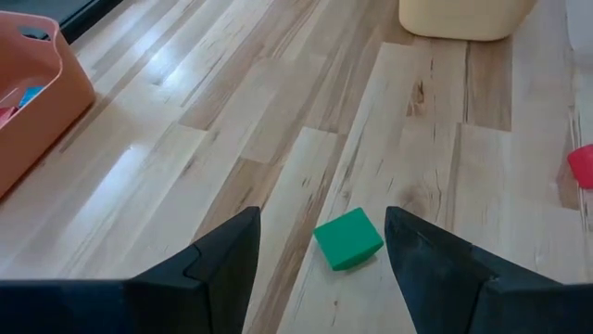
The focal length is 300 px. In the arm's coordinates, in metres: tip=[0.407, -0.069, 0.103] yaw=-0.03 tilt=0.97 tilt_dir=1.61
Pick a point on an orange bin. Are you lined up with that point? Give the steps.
Orange bin: pixel (38, 61)
Going straight down, the gripper lands at: (331, 295)
Error right in the picture ≈ -0.320 m
Error up in the picture ≈ 0.251 m
Picture right, in the arm's axes = (cos(yaw), sin(yaw)) = (cos(-0.03), sin(-0.03)) = (1.000, -0.030)
Picture up, in the arm's axes = (-sin(yaw), cos(yaw)) = (0.030, 1.000)
Move = error right · picture right + error up · picture up = -0.320 · (1.000, -0.030) + 0.251 · (0.030, 1.000) = (-0.312, 0.261) m
Target = tip + move = (0.407, -0.069) + (-0.312, 0.261) = (0.095, 0.192) m
Length of the move = √((-0.312)² + 0.261²) = 0.407 m
Lined up (within 0.02 m)? 0.407 ≥ 0.02, so no
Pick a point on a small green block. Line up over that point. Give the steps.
Small green block: pixel (348, 237)
Going straight down, the gripper lands at: (331, 295)
Error right in the picture ≈ 0.014 m
Error up in the picture ≈ 0.031 m
Picture right, in the arm's axes = (cos(yaw), sin(yaw)) = (cos(-0.03), sin(-0.03)) = (1.000, -0.030)
Picture up, in the arm's axes = (-sin(yaw), cos(yaw)) = (0.030, 1.000)
Move = error right · picture right + error up · picture up = 0.014 · (1.000, -0.030) + 0.031 · (0.030, 1.000) = (0.015, 0.031) m
Target = tip + move = (0.407, -0.069) + (0.015, 0.031) = (0.422, -0.038) m
Length of the move = √(0.015² + 0.031²) = 0.034 m
Lined up before moving (within 0.02 m)? 0.034 ≥ 0.02, so no
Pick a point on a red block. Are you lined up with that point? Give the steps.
Red block: pixel (577, 163)
Going straight down, the gripper lands at: (331, 295)
Error right in the picture ≈ 0.190 m
Error up in the picture ≈ 0.085 m
Picture right, in the arm's axes = (cos(yaw), sin(yaw)) = (cos(-0.03), sin(-0.03)) = (1.000, -0.030)
Picture up, in the arm's axes = (-sin(yaw), cos(yaw)) = (0.030, 1.000)
Move = error right · picture right + error up · picture up = 0.190 · (1.000, -0.030) + 0.085 · (0.030, 1.000) = (0.193, 0.079) m
Target = tip + move = (0.407, -0.069) + (0.193, 0.079) = (0.600, 0.010) m
Length of the move = √(0.193² + 0.079²) = 0.209 m
Lined up (within 0.02 m)? 0.209 ≥ 0.02, so no
